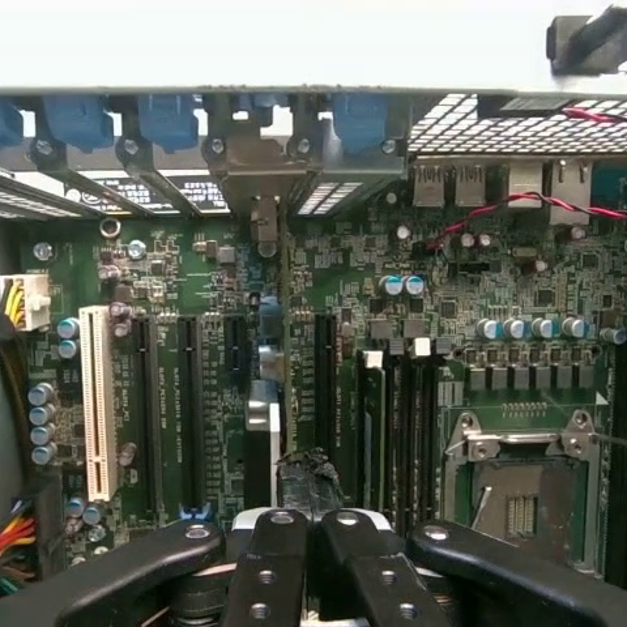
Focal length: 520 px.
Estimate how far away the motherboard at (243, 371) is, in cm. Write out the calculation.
Real size: about 27.4 cm
Edge pixels: (29, 367), (612, 379)
Apparent size = sqrt((612 - 29)^2 + (379 - 367)^2) = 583 px
Depth = focal length * real size / apparent size = 520 * 27.4 / 583 = 24.4 cm
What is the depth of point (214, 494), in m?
0.24
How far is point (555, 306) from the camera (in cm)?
24.0
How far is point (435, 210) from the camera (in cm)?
23.0
